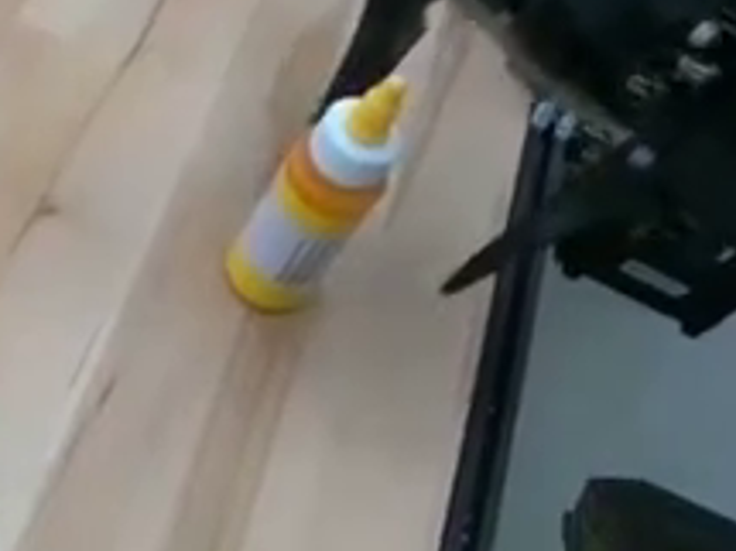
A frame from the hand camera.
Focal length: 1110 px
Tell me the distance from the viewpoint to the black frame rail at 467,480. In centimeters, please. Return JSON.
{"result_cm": 43}

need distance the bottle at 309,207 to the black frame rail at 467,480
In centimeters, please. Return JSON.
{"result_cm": 13}

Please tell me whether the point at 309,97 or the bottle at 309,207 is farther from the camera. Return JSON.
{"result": "point at 309,97"}

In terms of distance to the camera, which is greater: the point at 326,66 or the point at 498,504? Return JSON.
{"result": "point at 326,66"}

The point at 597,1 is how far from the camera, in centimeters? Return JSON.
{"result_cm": 34}

